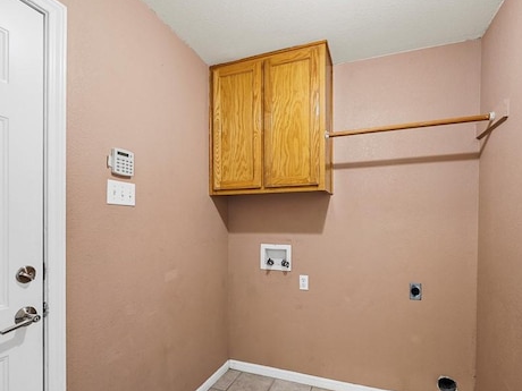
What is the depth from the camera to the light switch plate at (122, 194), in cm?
141.3
